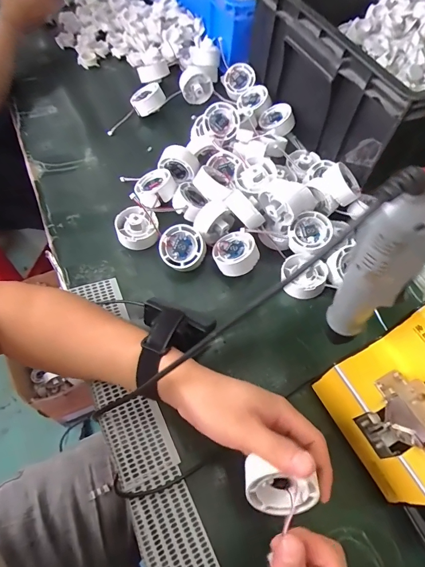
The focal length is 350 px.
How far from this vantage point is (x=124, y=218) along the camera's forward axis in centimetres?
46.2

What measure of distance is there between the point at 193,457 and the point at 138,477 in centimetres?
5.3

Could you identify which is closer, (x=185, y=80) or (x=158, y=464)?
(x=158, y=464)

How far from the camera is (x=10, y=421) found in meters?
1.048

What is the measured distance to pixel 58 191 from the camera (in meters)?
0.512

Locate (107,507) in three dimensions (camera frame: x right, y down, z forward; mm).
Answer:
(-127, 273, 430)

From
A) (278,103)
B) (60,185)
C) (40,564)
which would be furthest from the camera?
(278,103)

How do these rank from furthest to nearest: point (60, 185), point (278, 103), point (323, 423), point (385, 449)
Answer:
point (278, 103) → point (60, 185) → point (323, 423) → point (385, 449)

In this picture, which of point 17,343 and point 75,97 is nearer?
point 17,343

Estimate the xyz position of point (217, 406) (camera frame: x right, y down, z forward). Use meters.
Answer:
(0.004, 0.097, 0.277)

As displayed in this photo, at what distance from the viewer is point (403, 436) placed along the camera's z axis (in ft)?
0.938

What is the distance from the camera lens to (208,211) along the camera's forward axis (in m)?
0.448

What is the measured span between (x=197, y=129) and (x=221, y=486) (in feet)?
1.554

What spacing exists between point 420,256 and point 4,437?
3.974ft

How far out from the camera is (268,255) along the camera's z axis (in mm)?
477

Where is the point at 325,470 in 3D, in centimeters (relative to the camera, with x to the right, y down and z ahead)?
(8.7, 14.5, 27.3)

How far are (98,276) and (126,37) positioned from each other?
55.3 cm

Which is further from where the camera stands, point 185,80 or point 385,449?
point 185,80

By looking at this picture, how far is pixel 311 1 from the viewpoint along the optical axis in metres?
0.618

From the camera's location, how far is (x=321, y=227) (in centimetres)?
44.2

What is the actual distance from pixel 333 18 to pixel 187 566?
2.868ft

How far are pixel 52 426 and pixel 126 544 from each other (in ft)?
2.466

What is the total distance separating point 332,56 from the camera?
0.449 m
